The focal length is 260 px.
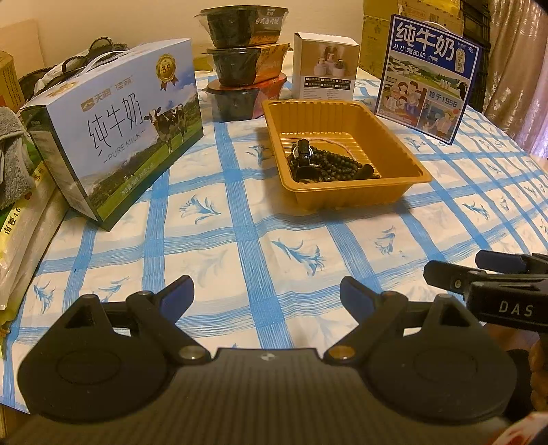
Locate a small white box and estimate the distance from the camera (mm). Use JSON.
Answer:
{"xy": [325, 64], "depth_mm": 481}

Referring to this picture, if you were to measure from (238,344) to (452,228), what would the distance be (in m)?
0.342

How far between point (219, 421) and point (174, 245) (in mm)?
278

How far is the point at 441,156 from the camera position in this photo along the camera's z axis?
0.460 metres

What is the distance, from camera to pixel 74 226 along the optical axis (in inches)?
12.58

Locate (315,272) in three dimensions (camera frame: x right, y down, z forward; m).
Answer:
(0.053, 0.061, 0.272)

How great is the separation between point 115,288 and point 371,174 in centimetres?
38.3

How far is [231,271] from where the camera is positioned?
272mm

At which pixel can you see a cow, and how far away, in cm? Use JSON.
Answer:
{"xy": [166, 125], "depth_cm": 37.0}

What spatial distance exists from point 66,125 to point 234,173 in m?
0.258

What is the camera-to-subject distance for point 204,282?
0.261 m

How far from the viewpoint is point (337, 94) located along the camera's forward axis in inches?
20.99

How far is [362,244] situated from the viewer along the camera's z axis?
298 millimetres

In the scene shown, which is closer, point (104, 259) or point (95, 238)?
point (104, 259)

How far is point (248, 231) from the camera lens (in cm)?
31.2

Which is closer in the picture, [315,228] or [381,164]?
[315,228]

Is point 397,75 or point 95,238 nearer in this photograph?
point 95,238

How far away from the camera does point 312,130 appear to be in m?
0.489

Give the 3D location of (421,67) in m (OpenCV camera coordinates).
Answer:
(0.359, -0.348, 0.436)
